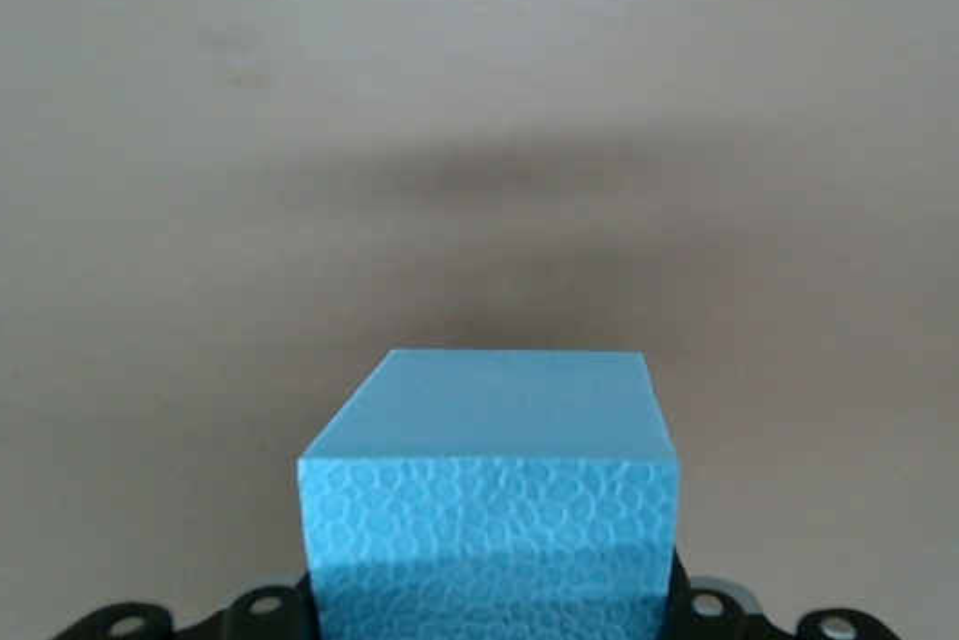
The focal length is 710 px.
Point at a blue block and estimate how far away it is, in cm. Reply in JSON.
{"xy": [492, 490], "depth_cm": 11.1}
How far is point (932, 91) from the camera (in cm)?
36.0
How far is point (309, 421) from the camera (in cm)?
38.7
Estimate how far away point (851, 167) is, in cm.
36.9
